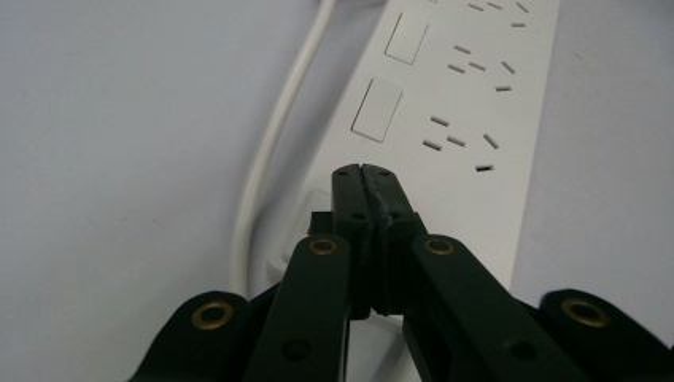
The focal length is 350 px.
real distance the spot at (471, 303) to the spot at (468, 290): 0.3cm
real distance the spot at (212, 280) to the spot at (511, 59): 16.5cm
real distance the spot at (201, 161) to the spot at (639, 249): 21.1cm
camera range to the spot at (201, 161): 15.4cm
the spot at (212, 280) z distance from camera: 13.7cm
